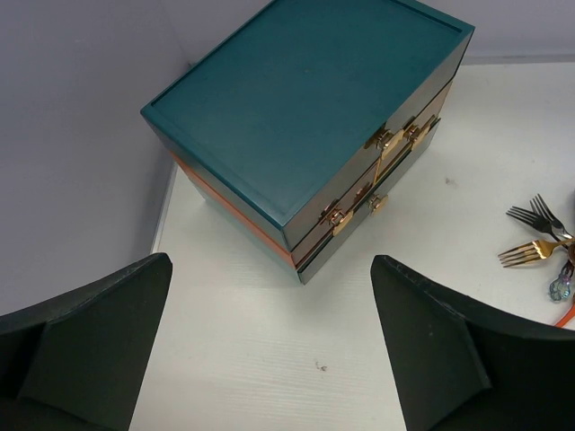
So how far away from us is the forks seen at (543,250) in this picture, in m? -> 0.484 m.
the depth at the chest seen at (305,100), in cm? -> 38.4 cm.
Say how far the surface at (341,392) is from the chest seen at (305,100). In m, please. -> 0.378 m.
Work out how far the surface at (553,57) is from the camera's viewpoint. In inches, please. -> 25.5 in.
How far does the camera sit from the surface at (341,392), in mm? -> 471 mm.
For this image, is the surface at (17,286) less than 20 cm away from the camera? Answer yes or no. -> No.
